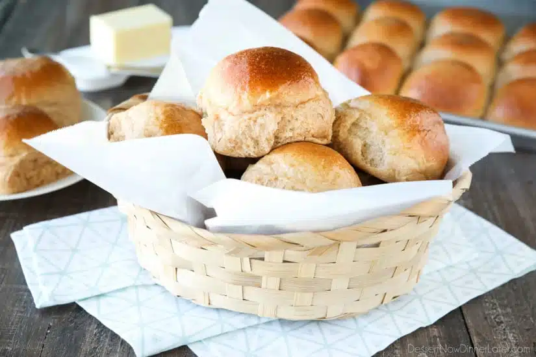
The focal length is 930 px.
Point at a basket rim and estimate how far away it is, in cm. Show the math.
Position in the image: (292, 237)
Opposite edges: (123, 211), (468, 188)
Apparent span = √((468 − 123)² + (211 − 188)²) = 346 px
Real span ≈ 20.8 cm
Depth = focal length × real span / apparent span = 930 × 20.8 / 346 = 55.9 cm
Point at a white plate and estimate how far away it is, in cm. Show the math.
Position in the image: (114, 78)
Opposite edges: (75, 78), (187, 30)
Apparent span = √((187 − 75)² + (78 − 30)²) = 122 px
Real span ≈ 12.5 cm
Depth = focal length × real span / apparent span = 930 × 12.5 / 122 = 95.3 cm
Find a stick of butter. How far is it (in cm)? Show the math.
Position in the image: (130, 34)
Opposite edges: (89, 41), (171, 28)
Apparent span = √((171 − 89)² + (41 − 28)²) = 83 px
Real span ≈ 8.8 cm
Depth = focal length × real span / apparent span = 930 × 8.8 / 83 = 98.6 cm
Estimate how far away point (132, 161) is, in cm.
57.0
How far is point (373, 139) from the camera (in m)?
0.625
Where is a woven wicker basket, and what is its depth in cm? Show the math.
Position in the image: (290, 263)
Opposite edges: (142, 265), (425, 258)
Apparent span = √((425 − 142)² + (265 − 258)²) = 283 px
Real span ≈ 17.7 cm
Depth = focal length × real span / apparent span = 930 × 17.7 / 283 = 58.2 cm
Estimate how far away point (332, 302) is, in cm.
58.9
